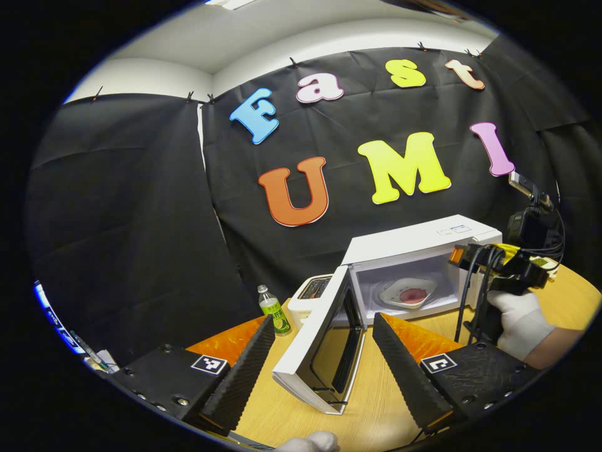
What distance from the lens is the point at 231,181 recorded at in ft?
2.83

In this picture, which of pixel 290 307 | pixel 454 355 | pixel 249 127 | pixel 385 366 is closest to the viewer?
pixel 454 355

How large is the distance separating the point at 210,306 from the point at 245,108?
1.07m

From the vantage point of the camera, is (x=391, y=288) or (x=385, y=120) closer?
(x=391, y=288)

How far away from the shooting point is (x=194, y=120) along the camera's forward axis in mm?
800

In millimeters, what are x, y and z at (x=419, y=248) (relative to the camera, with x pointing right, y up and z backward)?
(258, -57, -380)

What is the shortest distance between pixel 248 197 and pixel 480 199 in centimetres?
101.2

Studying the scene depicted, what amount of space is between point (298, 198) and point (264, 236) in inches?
9.19

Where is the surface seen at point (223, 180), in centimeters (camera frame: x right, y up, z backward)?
(-36.4, 23.7, -86.4)

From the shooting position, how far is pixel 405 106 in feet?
2.13

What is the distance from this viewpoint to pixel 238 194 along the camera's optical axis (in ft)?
2.83

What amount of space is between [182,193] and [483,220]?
1304mm

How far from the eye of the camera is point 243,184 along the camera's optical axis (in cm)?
86.1

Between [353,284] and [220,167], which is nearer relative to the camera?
[353,284]

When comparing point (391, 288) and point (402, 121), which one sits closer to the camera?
point (391, 288)

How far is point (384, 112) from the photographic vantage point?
688 millimetres

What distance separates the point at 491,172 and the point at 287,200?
3.032 ft

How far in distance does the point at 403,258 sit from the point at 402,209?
415mm

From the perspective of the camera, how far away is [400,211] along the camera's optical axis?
73.0cm

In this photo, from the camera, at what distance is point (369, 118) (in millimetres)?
715

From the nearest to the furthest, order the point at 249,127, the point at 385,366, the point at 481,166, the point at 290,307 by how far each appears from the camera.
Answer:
the point at 385,366
the point at 290,307
the point at 481,166
the point at 249,127

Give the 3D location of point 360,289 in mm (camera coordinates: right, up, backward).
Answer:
(138, -172, -437)

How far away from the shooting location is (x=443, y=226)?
473 mm
